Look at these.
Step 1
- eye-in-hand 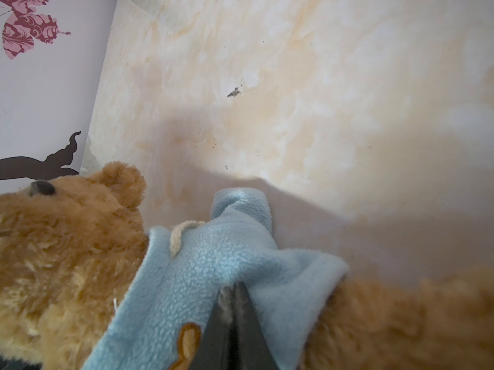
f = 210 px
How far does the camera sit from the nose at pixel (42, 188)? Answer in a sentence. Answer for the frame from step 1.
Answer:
Measured from the camera, the nose at pixel (42, 188) is 10.3 cm away.
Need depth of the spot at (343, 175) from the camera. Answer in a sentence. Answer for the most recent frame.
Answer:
From the lens, the spot at (343, 175) is about 11.1 cm away.
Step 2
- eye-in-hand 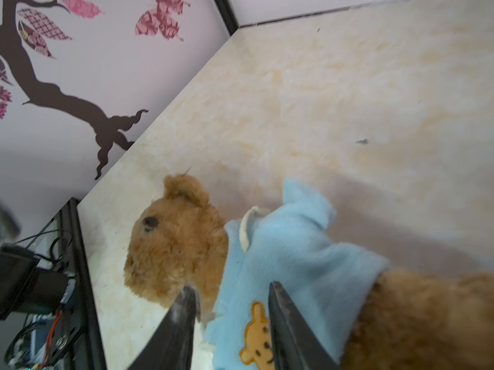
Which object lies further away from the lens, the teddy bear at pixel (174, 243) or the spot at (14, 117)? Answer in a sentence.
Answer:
Between the teddy bear at pixel (174, 243) and the spot at (14, 117), the one lying at greater depth is the spot at (14, 117).
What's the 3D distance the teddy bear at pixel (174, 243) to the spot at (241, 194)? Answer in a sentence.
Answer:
The actual distance between the teddy bear at pixel (174, 243) and the spot at (241, 194) is close to 14.4 cm.
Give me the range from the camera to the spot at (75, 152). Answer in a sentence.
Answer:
Measured from the camera, the spot at (75, 152) is 54.2 cm away.
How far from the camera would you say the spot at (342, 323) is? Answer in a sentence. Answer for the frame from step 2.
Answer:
Along the camera's viewing axis, the spot at (342, 323) is 11.2 cm out.
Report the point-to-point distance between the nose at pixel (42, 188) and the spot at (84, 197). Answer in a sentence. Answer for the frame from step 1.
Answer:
Between the nose at pixel (42, 188) and the spot at (84, 197), the distance is 1.9 cm.
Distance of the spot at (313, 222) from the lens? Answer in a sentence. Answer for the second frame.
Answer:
The camera's distance to the spot at (313, 222) comes out to 15.1 cm.
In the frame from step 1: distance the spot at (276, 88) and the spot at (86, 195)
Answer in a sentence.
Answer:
Going straight from the spot at (276, 88) to the spot at (86, 195) covers 13.7 cm.
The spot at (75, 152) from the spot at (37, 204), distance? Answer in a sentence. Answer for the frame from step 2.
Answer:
Between the spot at (75, 152) and the spot at (37, 204), the distance is 16.8 cm.
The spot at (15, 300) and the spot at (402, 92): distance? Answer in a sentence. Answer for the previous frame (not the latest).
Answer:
In the real scene, the spot at (15, 300) and the spot at (402, 92) are separated by 19.3 cm, point to point.
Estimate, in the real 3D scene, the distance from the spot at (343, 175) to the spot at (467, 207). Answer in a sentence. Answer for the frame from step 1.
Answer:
The distance from the spot at (343, 175) to the spot at (467, 207) is 4.4 cm.
